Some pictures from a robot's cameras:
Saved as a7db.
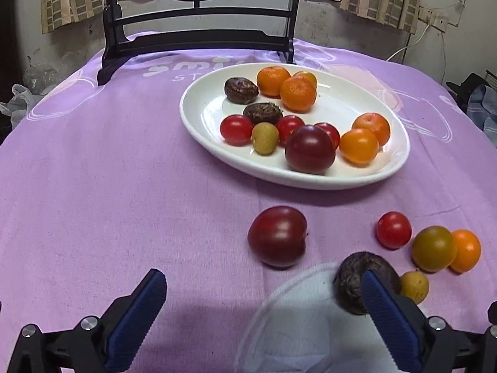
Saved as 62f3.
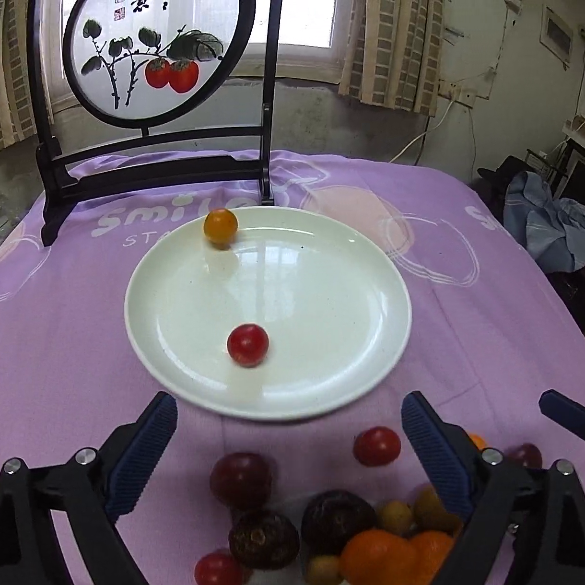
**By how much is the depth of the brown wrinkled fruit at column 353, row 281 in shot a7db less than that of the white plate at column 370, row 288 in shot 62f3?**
15.1 cm

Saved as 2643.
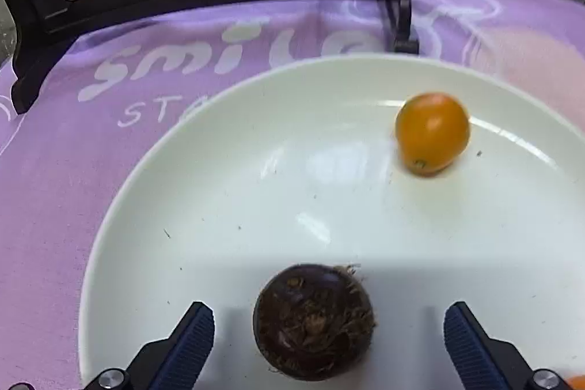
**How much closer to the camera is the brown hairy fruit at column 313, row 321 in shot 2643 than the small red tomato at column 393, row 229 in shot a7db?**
6.1 cm

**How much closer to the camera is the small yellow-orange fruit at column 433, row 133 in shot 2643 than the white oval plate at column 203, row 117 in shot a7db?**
10.1 cm

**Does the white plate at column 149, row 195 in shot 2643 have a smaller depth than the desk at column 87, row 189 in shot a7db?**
yes

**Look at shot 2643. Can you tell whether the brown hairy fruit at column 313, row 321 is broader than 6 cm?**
no

